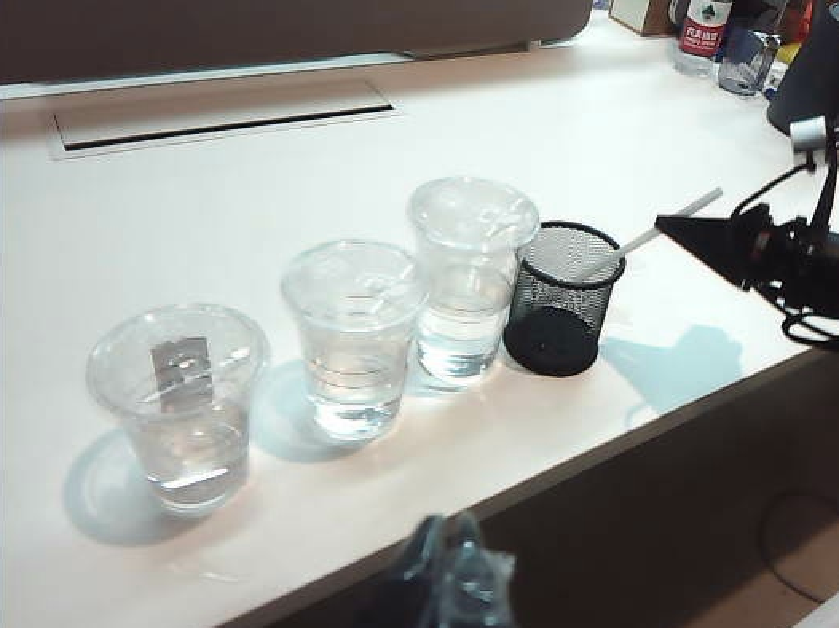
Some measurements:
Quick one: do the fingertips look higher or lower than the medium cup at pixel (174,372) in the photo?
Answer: The fingertips are lower in the photo.
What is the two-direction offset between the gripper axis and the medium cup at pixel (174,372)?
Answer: Move the gripper 194mm left and 185mm down.
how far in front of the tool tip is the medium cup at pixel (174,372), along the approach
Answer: Close to 271mm.
